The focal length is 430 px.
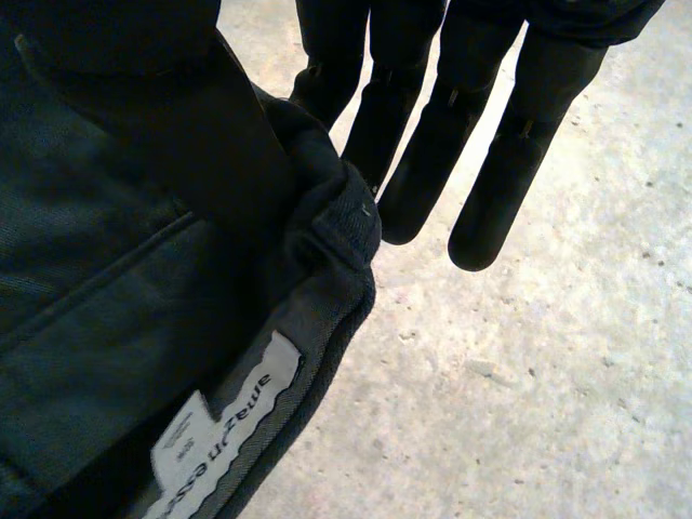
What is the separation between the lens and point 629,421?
0.59 metres

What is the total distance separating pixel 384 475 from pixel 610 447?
31.7 centimetres

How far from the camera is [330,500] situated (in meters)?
0.61

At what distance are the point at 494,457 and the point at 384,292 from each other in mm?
294

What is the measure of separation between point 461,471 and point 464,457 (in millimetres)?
19

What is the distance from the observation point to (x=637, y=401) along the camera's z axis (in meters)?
0.60

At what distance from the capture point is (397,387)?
2.162 ft

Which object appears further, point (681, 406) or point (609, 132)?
point (609, 132)

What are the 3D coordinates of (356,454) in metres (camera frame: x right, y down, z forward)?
(0.021, 0.296, 0.631)

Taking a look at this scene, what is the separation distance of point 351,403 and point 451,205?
37.8 cm

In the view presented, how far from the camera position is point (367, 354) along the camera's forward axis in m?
0.69

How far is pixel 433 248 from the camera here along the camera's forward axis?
2.408 feet

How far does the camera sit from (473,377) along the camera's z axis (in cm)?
64.7

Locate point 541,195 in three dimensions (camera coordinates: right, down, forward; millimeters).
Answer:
(345, -106, 737)

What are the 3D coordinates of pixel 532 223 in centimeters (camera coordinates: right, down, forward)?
(32.3, -5.6, 72.1)

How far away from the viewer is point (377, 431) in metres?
0.64

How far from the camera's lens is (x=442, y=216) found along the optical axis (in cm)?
75.3

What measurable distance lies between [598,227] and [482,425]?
1.233 feet

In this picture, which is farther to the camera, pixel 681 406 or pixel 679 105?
pixel 679 105

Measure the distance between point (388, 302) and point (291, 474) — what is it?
0.30 meters
